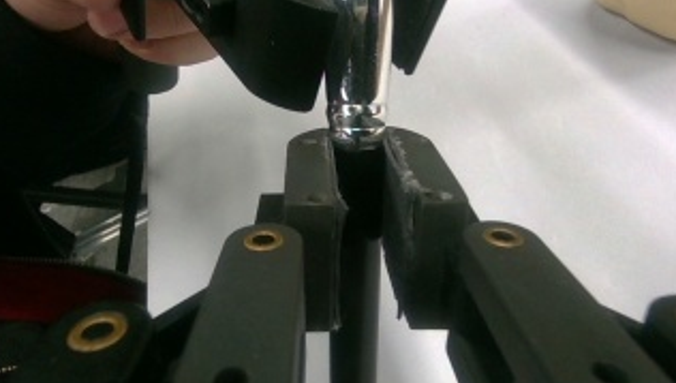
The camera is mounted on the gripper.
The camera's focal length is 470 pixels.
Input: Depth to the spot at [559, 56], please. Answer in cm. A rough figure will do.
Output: 26 cm
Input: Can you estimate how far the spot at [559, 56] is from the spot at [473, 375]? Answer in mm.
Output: 238 mm
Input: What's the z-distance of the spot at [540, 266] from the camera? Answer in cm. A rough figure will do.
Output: 7 cm
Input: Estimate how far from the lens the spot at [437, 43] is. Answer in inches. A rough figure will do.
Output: 12 in
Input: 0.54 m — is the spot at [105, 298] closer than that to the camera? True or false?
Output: true
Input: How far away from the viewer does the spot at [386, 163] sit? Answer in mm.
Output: 88 mm
